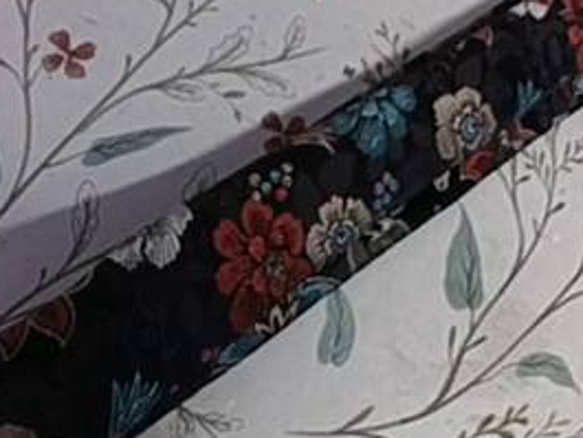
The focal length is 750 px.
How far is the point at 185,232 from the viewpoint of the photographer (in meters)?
0.172

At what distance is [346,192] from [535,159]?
0.082 meters

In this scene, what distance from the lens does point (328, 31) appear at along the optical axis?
22.0cm

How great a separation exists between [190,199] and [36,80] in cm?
5.2

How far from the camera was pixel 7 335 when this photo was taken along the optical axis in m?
0.153

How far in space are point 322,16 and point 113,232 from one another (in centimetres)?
9.2

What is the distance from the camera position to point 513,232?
0.229 m

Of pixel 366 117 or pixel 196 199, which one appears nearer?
pixel 196 199

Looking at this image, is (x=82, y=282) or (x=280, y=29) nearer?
(x=82, y=282)

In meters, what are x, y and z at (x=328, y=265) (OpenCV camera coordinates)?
(0.009, 0.012, 0.189)

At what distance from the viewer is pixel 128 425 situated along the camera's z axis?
162mm

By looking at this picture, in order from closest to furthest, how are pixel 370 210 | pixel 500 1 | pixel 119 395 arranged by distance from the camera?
pixel 119 395 < pixel 370 210 < pixel 500 1

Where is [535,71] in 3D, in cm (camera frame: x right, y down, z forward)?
(7.9, -4.6, 22.9)

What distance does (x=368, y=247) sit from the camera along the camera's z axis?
0.644 ft

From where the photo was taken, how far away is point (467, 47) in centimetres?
21.9

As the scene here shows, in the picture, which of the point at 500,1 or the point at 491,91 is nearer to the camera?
the point at 491,91

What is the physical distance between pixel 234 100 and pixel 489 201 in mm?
85

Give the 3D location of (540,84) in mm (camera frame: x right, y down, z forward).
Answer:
(80, -42, 230)

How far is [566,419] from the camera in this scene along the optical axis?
0.220 meters

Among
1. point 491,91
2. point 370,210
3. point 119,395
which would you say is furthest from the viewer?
point 491,91

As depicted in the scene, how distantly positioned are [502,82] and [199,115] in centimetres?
9.4

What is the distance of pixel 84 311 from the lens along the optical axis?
160mm

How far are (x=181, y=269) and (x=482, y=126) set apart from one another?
0.332ft
